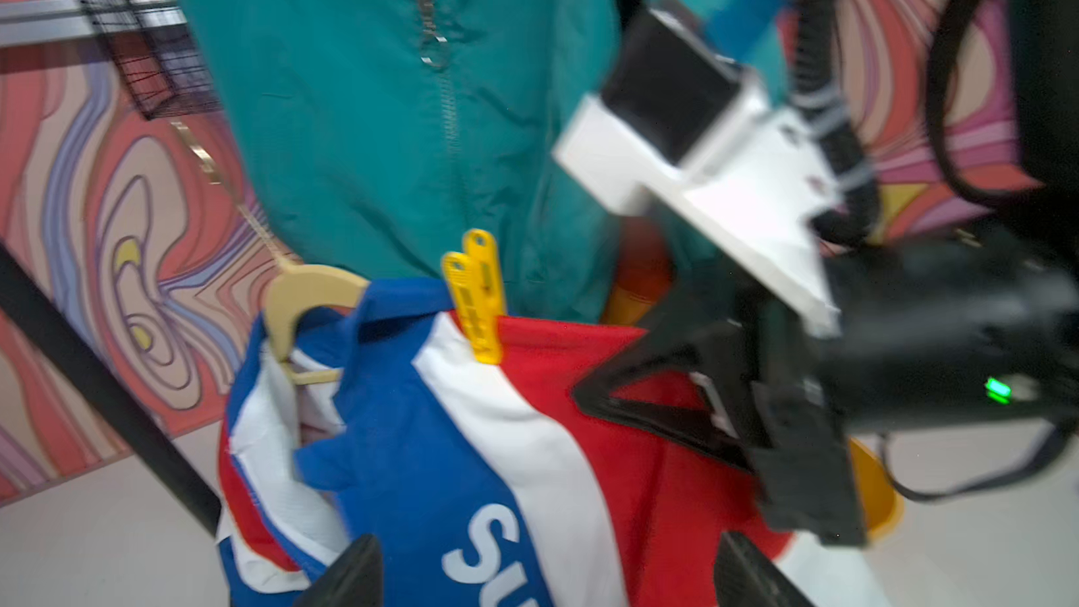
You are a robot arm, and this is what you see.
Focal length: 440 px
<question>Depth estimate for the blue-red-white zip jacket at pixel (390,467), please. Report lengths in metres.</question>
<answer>~0.220 meters</answer>
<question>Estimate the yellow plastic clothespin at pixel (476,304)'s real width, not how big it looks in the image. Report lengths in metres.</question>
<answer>~0.022 meters</answer>
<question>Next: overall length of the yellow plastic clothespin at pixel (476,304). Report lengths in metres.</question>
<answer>~0.058 meters</answer>
